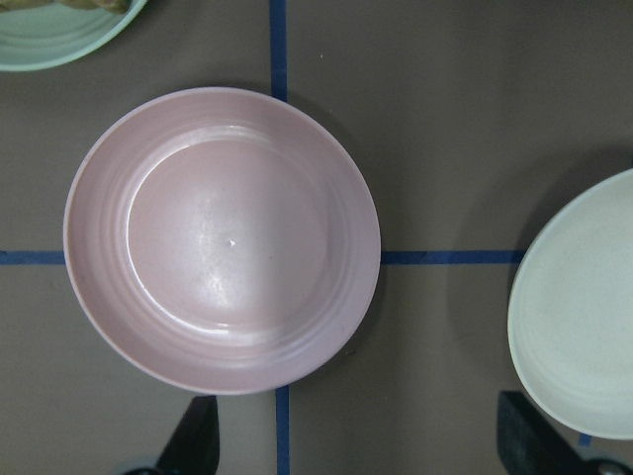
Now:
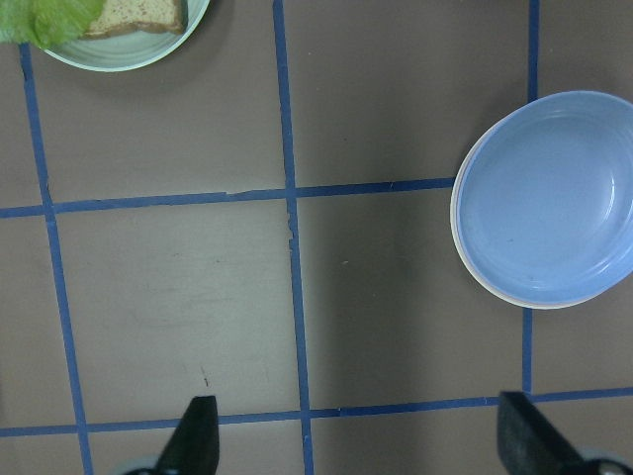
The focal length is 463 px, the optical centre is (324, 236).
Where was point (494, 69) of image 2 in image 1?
[590, 100]
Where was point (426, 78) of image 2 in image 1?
[491, 106]
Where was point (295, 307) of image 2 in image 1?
[278, 395]
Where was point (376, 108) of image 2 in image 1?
[412, 144]
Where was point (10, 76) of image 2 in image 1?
out of view
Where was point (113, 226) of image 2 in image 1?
[29, 281]
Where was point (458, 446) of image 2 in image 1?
out of view
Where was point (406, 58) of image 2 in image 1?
[465, 74]
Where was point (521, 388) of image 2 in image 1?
out of view
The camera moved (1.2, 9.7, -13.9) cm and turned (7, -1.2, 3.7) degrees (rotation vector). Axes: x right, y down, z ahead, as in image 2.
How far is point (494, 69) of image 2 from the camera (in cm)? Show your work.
In image 1: (590, 100)
Lens distortion: small
With the camera's turn undone = (590, 100) rotated by (-7, 1.2, -3.7) degrees = (587, 142)
Disparity in x = 587 - 494 = 93 px
Pixels from centre = 587 - 324 = 263 px
Depth = (focal length * move right - pixels from centre * move ahead) / disparity = (463 * 1.2 - 263 * (-13.9)) / 93 = (555.6 - (-3655.7)) / 93 = 4211.3 / 93 = 45.3 cm
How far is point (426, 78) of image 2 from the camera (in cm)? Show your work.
In image 1: (491, 106)
Lens distortion: small
With the camera's turn undone = (491, 106) rotated by (-7, 1.2, -3.7) degrees = (490, 154)
Disparity in y = 154 - 78 = 76 px
Pixels from centre = 154 - 236 = -82 px
Depth = (focal length * move down - pixels from centre * move ahead) / disparity = (463 * 9.7 - (-82) * (-13.9)) / 76 = (4491.1 - 1139.8) / 76 = 3351.3 / 76 = 44.1 cm
